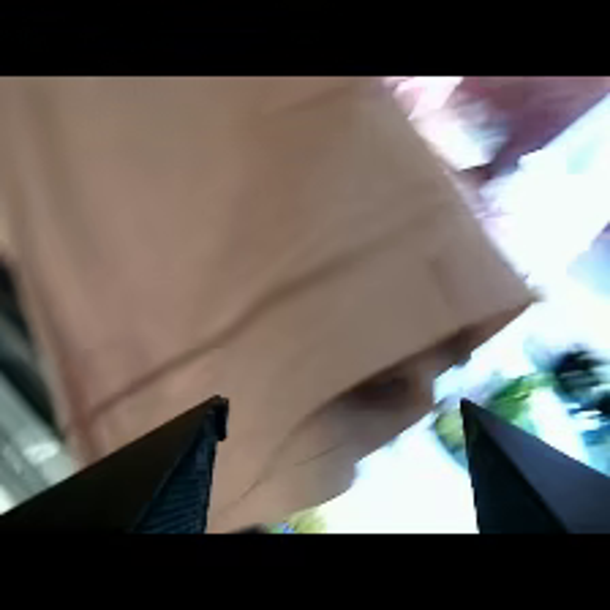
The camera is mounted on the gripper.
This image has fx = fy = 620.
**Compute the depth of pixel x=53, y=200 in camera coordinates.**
13.0 inches

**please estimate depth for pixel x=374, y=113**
9.9 inches

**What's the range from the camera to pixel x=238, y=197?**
11.1 inches

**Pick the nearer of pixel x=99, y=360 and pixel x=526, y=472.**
pixel x=526, y=472

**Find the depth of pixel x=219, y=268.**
11.4 inches

